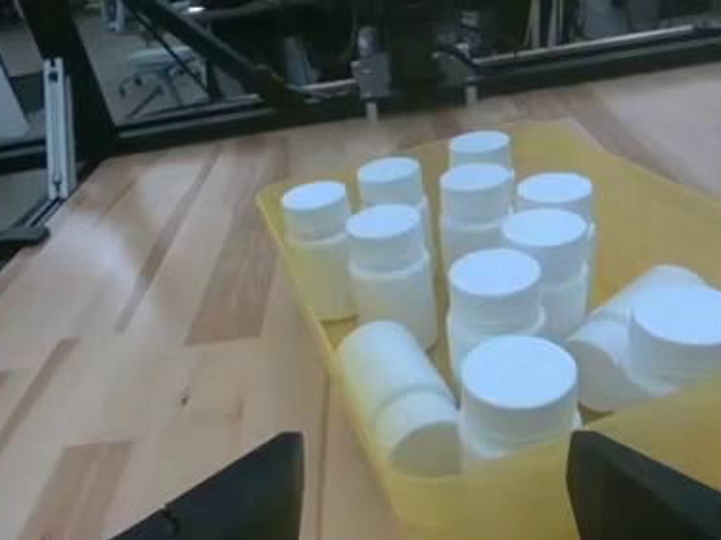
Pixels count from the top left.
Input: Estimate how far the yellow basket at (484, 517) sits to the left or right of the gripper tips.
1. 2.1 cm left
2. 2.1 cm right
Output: 2
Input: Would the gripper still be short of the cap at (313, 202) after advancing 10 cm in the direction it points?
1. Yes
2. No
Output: 1
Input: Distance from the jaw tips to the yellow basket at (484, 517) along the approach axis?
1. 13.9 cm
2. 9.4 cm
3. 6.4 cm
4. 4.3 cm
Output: 3
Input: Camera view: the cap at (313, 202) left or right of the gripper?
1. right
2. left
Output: 2
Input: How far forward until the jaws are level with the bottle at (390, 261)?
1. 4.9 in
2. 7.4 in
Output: 2
